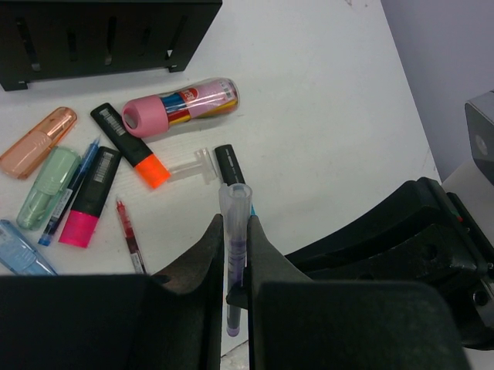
If you measured from the camera, would the blue highlighter near (18,253) or the table near (332,116) be closer? -> The blue highlighter
How big is the green highlighter near (47,187) along its longest side? A rough figure will do. Spell it out. -> Nine centimetres
